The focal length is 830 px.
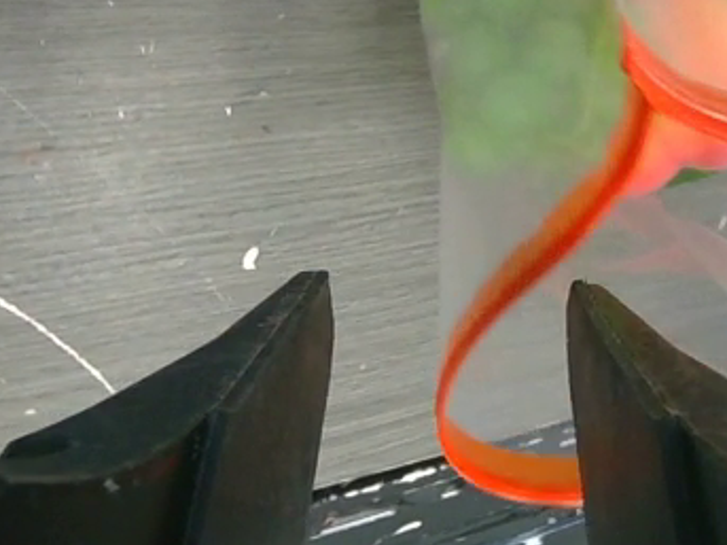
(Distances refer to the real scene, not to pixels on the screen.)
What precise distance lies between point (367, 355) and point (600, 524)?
244 mm

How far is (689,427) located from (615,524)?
29mm

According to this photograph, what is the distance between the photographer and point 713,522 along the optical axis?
0.210 feet

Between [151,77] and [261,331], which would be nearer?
[261,331]

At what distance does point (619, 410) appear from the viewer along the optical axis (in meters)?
0.099

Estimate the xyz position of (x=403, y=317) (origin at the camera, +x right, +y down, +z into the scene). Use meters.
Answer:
(0.018, 0.018, 0.353)

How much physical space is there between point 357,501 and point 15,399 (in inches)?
6.04

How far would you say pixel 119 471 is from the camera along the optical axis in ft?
0.213

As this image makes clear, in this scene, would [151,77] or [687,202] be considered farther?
[687,202]

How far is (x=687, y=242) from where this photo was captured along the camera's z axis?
1.300ft

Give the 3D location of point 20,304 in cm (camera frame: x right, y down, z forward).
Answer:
(-11.4, 1.0, 29.5)

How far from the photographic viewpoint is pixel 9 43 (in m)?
0.257

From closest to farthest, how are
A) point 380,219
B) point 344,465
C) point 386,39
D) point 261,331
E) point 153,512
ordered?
point 153,512, point 261,331, point 386,39, point 380,219, point 344,465

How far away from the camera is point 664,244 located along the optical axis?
0.391 metres

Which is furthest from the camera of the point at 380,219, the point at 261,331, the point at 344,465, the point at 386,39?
the point at 344,465

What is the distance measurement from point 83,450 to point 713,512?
0.052 metres

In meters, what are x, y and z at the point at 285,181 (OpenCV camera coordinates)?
(-0.028, -0.034, 0.308)

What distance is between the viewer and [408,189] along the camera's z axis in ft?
1.075

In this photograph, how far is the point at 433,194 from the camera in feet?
1.089

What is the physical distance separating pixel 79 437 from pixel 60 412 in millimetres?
253

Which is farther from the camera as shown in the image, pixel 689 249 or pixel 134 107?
pixel 689 249

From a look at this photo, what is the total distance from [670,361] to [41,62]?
22.6 cm

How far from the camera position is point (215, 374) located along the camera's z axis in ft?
0.328
